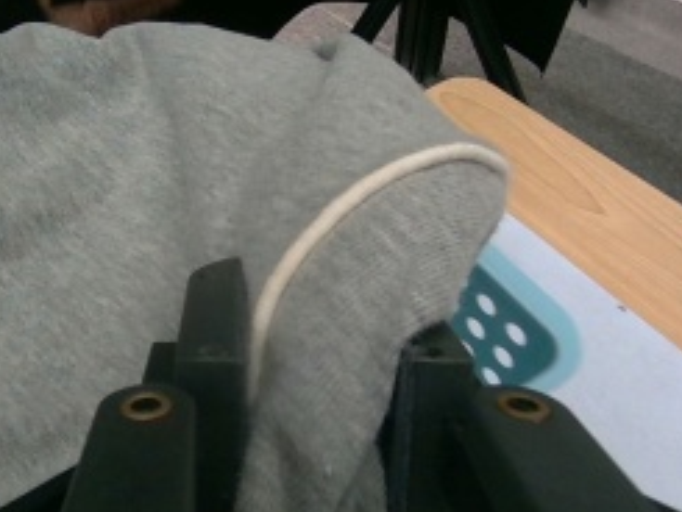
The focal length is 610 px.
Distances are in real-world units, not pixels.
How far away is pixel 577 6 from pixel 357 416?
178.6 cm

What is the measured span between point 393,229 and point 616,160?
1.355 meters

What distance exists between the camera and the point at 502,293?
0.222 m

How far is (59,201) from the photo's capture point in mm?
165

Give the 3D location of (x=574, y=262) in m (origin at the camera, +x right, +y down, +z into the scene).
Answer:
(0.126, 0.004, 0.357)

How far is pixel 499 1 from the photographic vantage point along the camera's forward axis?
1238 millimetres

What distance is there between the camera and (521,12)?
120.7cm

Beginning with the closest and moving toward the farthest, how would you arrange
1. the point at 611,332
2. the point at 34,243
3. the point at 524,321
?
the point at 34,243
the point at 524,321
the point at 611,332

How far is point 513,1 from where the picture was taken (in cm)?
121.1

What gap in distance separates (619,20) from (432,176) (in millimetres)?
1731

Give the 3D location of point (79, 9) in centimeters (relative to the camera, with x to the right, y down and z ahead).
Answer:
(-42.0, -39.8, 92.9)

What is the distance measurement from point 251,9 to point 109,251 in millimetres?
1211

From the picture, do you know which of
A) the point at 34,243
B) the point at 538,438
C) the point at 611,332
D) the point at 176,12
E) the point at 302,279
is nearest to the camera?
the point at 538,438

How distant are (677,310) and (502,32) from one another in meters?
1.040

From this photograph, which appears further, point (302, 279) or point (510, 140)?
point (510, 140)

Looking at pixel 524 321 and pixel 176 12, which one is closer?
pixel 524 321

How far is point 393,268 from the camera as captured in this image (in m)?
0.089

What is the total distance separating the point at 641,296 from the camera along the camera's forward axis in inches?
13.58

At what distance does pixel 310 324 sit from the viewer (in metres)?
0.089

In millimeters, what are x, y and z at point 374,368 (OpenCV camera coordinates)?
(4, 15, 84)

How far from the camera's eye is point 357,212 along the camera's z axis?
0.092m

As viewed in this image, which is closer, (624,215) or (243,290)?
(243,290)

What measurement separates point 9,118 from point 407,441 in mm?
154
